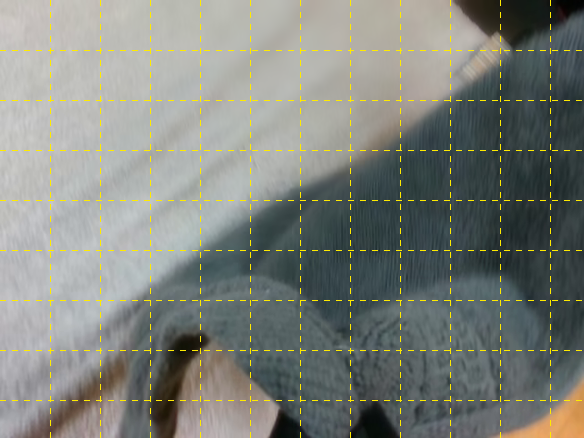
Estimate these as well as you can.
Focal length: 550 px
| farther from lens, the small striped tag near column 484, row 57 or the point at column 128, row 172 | The small striped tag near column 484, row 57. |
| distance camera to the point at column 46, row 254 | 36cm. |
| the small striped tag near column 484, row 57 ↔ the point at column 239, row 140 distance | 27cm. |
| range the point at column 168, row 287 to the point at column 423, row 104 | 29cm. |
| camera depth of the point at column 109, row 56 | 42cm. |
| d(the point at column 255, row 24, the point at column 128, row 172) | 18cm. |
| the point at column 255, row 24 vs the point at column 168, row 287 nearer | The point at column 168, row 287. |
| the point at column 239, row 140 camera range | 43cm. |
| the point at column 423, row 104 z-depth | 51cm. |
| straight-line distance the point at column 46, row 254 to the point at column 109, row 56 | 16cm. |
